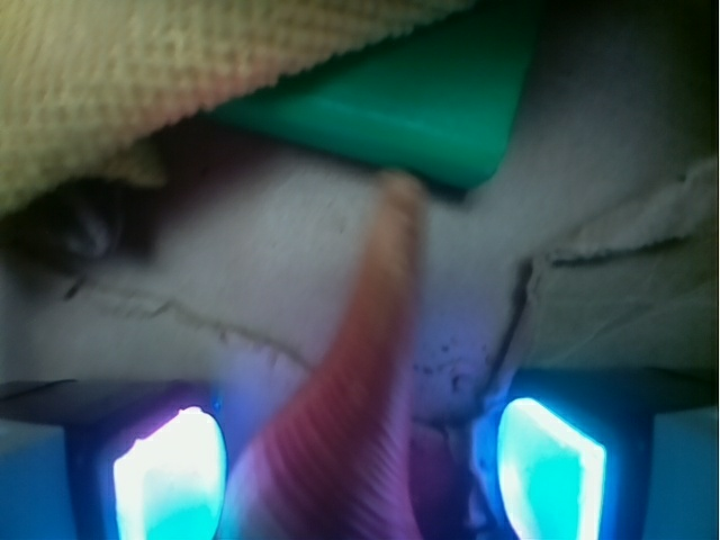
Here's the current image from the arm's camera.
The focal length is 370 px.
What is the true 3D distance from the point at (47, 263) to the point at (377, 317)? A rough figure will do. About 63 mm.
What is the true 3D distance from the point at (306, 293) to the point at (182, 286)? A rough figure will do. About 23 mm.
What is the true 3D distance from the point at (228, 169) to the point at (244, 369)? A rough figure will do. About 36 mm.
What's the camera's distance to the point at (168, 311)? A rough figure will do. 67 mm.
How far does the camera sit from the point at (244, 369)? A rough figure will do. Somewhere near 66 mm.
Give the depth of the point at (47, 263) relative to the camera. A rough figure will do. Estimated at 68 mm.
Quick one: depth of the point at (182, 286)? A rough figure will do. It's roughly 67 mm from the lens.
